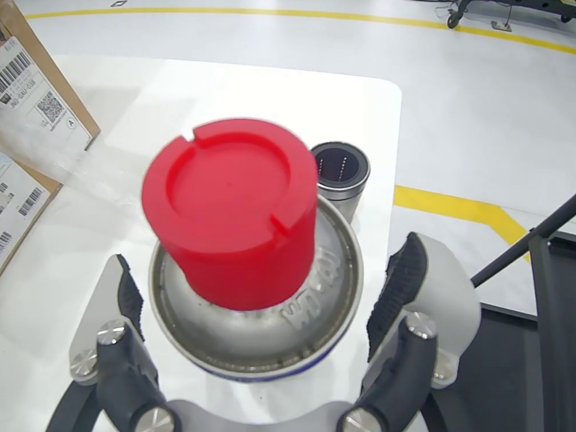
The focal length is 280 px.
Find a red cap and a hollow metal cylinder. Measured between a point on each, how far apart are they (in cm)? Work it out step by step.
Red cap: at (229, 201), depth: about 5.1 cm
Hollow metal cylinder: at (342, 163), depth: about 22.1 cm
Gap across the image: about 8.8 cm
Depth gap = 22.1 - 5.1 = 17.0 cm
Distance = sqrt(gap across the image^2 + depth gap^2) = sqrt(8.8^2 + 17.0^2) = 19.1 cm
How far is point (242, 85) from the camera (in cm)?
38.5
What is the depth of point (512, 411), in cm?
64.6
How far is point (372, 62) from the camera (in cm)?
156.6
